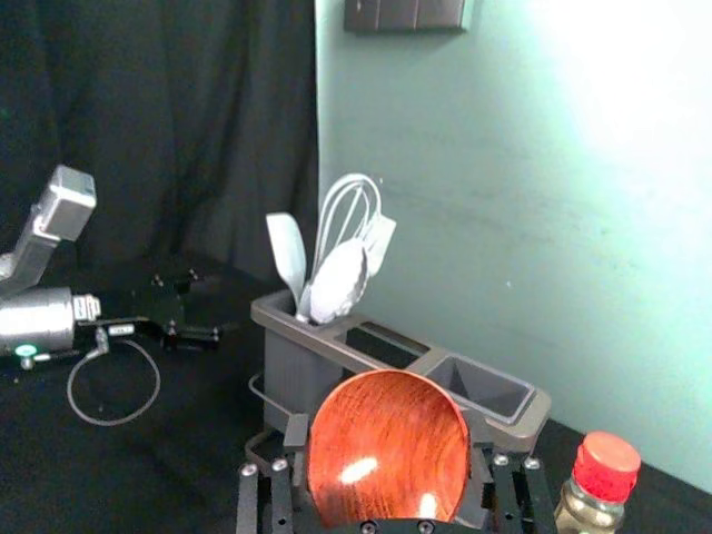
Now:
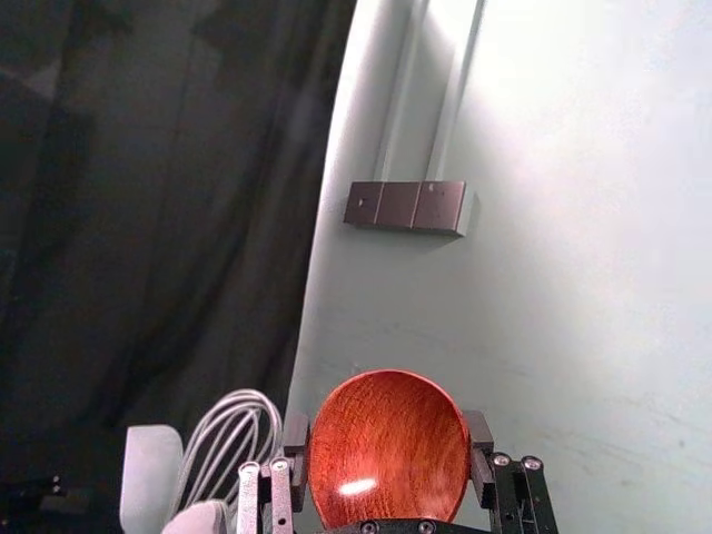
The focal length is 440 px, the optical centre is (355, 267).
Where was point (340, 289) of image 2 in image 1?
[350, 102]
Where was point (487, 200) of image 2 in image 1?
out of view
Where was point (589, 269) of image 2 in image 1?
[588, 50]
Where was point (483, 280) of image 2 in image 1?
[488, 74]
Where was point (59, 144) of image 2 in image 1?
out of view
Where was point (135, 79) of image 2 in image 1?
out of view
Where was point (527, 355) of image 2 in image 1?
[529, 139]
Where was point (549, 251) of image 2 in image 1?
[551, 37]
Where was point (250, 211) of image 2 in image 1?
[250, 31]
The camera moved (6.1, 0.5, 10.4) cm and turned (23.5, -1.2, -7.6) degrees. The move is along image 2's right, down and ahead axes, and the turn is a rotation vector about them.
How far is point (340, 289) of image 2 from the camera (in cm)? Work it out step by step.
In image 1: (350, 102)
Lens distortion: small
Without the rotation = (350, 102) rotated by (-23.5, 1.2, 7.6) degrees = (368, 290)
Parallax in x = 368 - 340 = 28 px
Pixels from centre = 368 - 355 = 13 px
Depth = (focal length * move right - pixels from centre * move ahead) / parallax = (440 * 6.1 - 13 * 10.4) / 28 = (2684 - 135.2) / 28 = 2548.8 / 28 = 91.0 cm
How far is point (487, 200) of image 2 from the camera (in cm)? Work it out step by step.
In image 1: out of view, so can't triangulate
Estimated depth: about 73.9 cm
